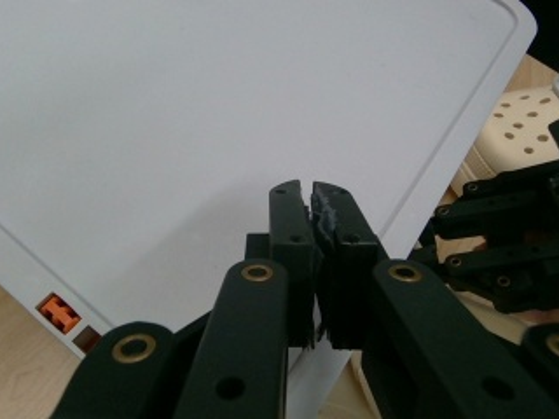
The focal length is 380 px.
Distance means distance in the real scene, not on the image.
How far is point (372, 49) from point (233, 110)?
70mm

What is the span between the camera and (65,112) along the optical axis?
115mm

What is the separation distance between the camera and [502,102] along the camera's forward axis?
34.0cm

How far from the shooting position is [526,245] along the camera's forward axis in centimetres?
17.7

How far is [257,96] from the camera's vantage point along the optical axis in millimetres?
135

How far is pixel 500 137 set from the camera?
0.308 metres

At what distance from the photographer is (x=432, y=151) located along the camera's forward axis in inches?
5.48

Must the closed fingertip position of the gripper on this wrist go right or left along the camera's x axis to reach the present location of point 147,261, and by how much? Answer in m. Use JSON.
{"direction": "left", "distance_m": 0.042}

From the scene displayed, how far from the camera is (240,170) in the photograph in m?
0.120

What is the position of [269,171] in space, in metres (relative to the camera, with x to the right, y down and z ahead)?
(-0.003, -0.012, 0.122)

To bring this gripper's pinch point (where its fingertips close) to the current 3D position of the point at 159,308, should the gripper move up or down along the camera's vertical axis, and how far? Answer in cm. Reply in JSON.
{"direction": "down", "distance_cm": 2.3}

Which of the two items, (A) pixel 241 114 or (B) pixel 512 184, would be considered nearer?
(A) pixel 241 114

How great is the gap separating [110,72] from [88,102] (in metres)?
0.015

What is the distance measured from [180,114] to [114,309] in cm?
6.5

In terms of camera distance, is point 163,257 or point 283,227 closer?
point 283,227

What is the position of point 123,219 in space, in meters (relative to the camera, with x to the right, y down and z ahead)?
(-0.044, 0.003, 0.104)

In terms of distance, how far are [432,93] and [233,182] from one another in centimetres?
9.2

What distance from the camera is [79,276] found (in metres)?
0.094

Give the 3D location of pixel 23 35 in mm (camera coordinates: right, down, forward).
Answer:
(-87, -59, 125)

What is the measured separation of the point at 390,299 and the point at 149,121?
3.71 inches

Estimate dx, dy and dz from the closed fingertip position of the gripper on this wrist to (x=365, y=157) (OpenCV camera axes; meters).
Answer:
(0.023, -0.020, 0.020)

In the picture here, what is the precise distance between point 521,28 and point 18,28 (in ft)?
0.707

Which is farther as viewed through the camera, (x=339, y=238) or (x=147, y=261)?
(x=147, y=261)

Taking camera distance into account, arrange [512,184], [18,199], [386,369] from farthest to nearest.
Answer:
[512,184]
[18,199]
[386,369]

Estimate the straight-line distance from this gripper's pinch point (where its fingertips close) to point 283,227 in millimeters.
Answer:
33

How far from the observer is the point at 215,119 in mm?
127

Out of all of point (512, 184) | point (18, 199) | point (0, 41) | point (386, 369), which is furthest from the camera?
point (512, 184)
